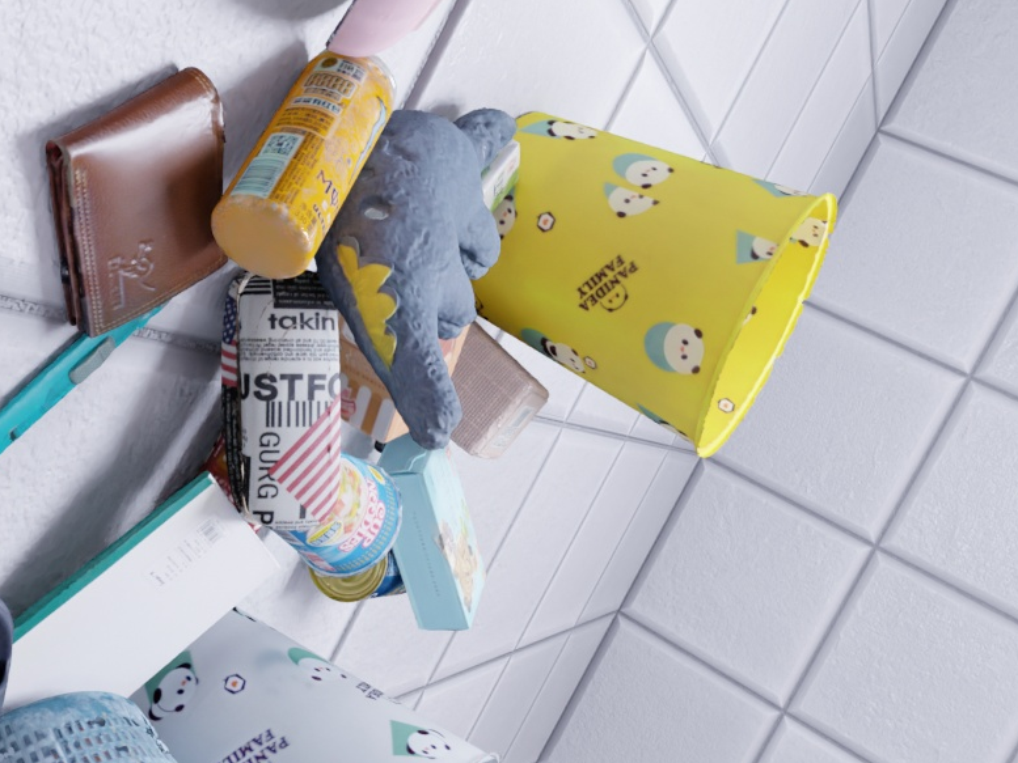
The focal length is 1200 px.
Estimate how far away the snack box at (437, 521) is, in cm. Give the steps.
Edge pixels: (407, 434), (459, 631)
True span across the line of sight ≈ 17.8 cm
Span in pixels = √((459 − 407)² + (631 − 434)²) = 204 px
Distance from the camera = focal length × true span / span in pixels = 1200 × 17.8 / 204 = 104.7 cm
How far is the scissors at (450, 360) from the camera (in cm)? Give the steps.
Edge pixels: (467, 324), (376, 442)
True span across the line of sight ≈ 13.6 cm
Span in pixels = √((467 − 376)² + (442 − 324)²) = 149 px
Distance from the camera = focal length × true span / span in pixels = 1200 × 13.6 / 149 = 109.5 cm
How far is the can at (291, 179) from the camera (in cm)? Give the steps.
Edge pixels: (362, 57), (245, 271)
True span across the line of sight ≈ 13.6 cm
Span in pixels = √((362 − 245)² + (271 − 57)²) = 244 px
Distance from the camera = focal length × true span / span in pixels = 1200 × 13.6 / 244 = 66.9 cm
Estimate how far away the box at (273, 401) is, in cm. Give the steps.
Edge pixels: (277, 279), (284, 529)
True span across the line of sight ≈ 15.8 cm
Span in pixels = √((284 − 277)² + (529 − 279)²) = 250 px
Distance from the camera = focal length × true span / span in pixels = 1200 × 15.8 / 250 = 75.8 cm
